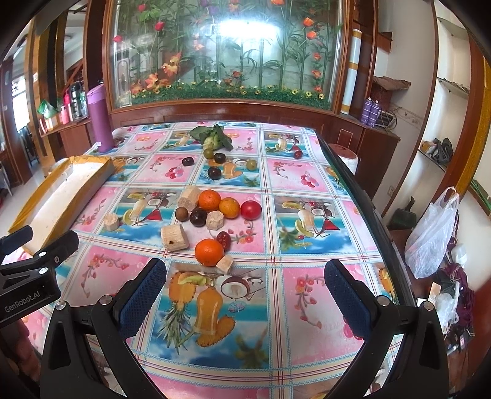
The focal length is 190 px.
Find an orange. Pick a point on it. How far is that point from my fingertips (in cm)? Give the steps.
Where the fingertips would meet: at (245, 256), depth ≈ 12.9 cm
Orange: at (208, 251), depth ≈ 21.1 cm
Forward = object depth - fingertip depth = 21.1 - 12.9 = 8.2 cm
Right of the fingertips ≈ -4.2 cm
Down from the fingertips ≈ 1.7 cm
Total distance = √(forward² + right² + down²) = √(8.2² + (-4.2)² + 1.7²) = 9.4 cm
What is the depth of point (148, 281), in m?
0.081
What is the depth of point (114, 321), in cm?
5.1
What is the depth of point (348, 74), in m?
1.067
